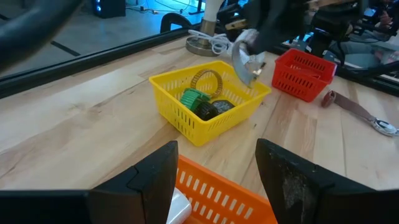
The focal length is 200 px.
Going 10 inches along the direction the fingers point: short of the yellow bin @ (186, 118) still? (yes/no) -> no
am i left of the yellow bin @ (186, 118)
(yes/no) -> no
